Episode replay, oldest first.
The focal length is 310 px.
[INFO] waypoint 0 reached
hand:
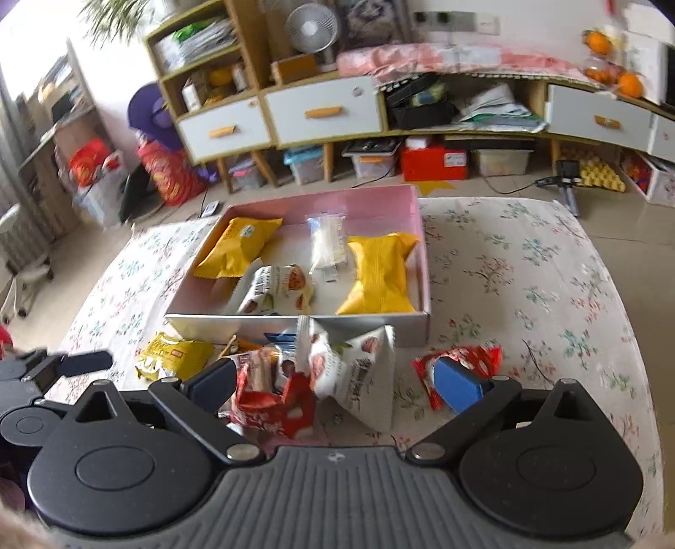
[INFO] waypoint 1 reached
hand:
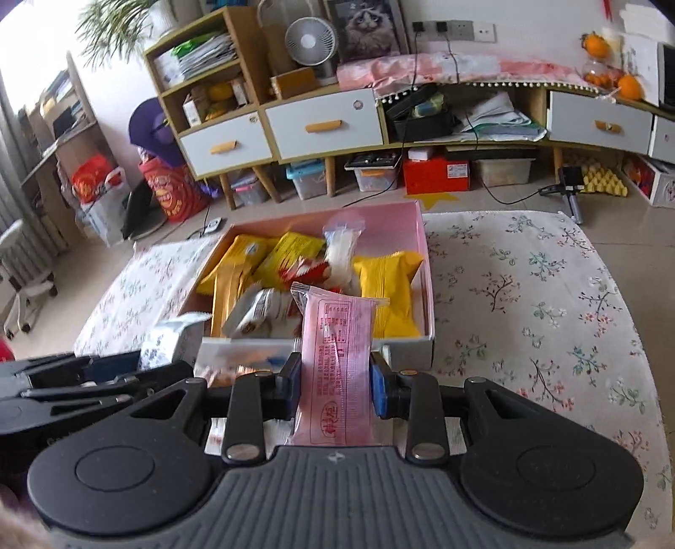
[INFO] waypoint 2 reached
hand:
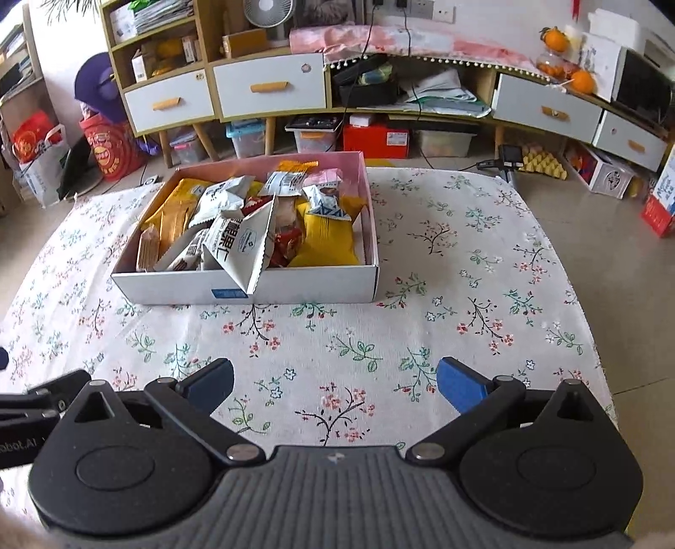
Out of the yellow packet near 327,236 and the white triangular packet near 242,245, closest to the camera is the white triangular packet.
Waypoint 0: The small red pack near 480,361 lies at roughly 203 mm from the camera.
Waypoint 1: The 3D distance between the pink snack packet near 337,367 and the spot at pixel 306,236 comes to 279 mm.
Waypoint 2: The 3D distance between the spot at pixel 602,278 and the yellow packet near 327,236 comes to 928 mm.
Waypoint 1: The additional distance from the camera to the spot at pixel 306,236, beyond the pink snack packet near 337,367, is 260 mm.
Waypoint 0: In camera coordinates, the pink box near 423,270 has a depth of 258 mm.
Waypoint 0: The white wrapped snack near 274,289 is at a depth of 280 mm.
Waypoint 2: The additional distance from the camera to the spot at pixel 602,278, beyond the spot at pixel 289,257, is 423 mm.
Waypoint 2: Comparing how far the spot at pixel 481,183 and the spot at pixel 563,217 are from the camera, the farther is the spot at pixel 563,217.
